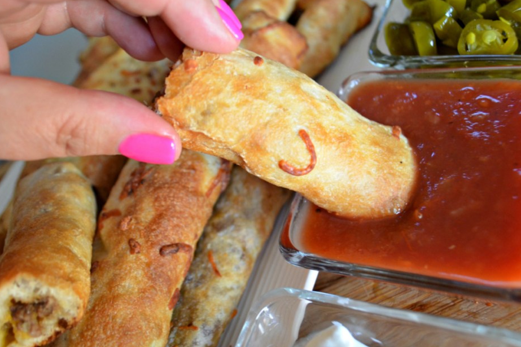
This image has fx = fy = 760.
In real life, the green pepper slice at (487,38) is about 2.0 cm long.
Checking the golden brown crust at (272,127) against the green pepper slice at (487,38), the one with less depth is the golden brown crust.
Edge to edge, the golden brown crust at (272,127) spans 3.1 cm.
